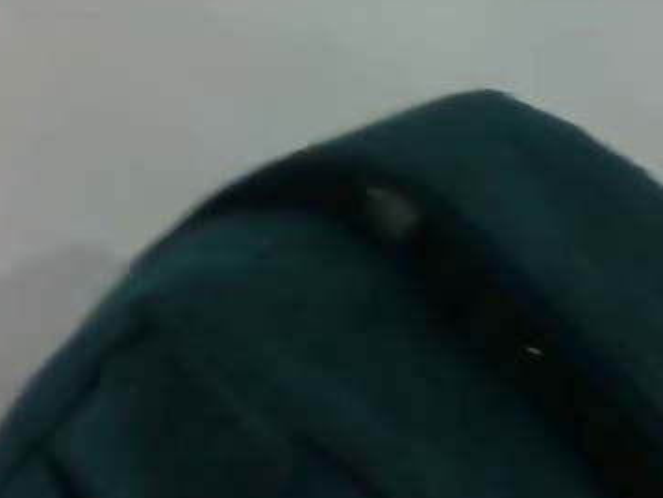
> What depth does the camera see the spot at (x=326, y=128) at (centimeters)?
The camera is 41.5 centimeters from the spot at (x=326, y=128).
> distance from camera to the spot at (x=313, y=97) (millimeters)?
Roughly 420 millimeters from the viewpoint.
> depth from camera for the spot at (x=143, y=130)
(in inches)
The camera is 14.9 inches from the spot at (x=143, y=130).
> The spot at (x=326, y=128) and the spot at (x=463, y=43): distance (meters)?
Best guess: 0.091 meters.
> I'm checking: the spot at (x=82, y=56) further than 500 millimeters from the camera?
no
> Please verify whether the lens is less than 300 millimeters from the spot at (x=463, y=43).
no
